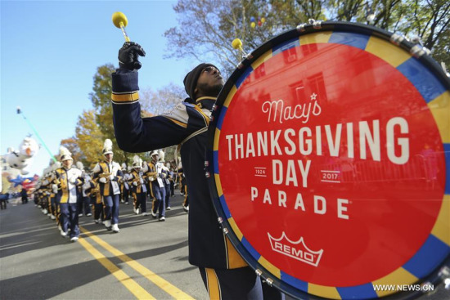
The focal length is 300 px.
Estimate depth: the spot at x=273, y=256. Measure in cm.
138.3 centimetres
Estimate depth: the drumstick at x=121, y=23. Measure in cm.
180.4 centimetres
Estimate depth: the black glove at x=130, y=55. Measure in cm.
165.2 centimetres
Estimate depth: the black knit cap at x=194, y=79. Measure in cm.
195.3 centimetres
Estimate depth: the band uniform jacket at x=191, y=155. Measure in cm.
175.6 centimetres
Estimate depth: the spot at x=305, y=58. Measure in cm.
124.4 centimetres
